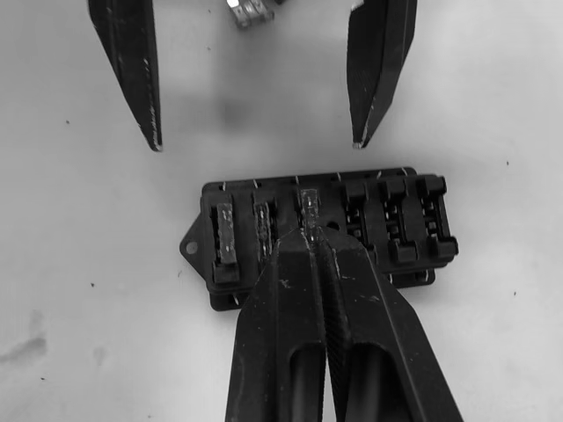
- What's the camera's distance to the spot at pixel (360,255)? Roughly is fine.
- Close to 8 cm.
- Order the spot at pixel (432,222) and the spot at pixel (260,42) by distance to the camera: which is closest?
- The spot at pixel (432,222) is nearer the lens.
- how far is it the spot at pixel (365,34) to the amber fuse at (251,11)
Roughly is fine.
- My estimate is 7 cm.
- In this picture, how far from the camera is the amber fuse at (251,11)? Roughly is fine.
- It's about 15 cm away.
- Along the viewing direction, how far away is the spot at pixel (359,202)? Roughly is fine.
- The camera is 13 cm from the spot at pixel (359,202).
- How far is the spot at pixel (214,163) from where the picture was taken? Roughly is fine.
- 15 cm.
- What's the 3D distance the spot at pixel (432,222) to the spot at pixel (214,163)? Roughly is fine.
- Straight line: 9 cm.
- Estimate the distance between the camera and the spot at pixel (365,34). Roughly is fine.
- Somewhere near 11 cm.
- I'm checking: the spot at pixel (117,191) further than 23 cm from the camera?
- No
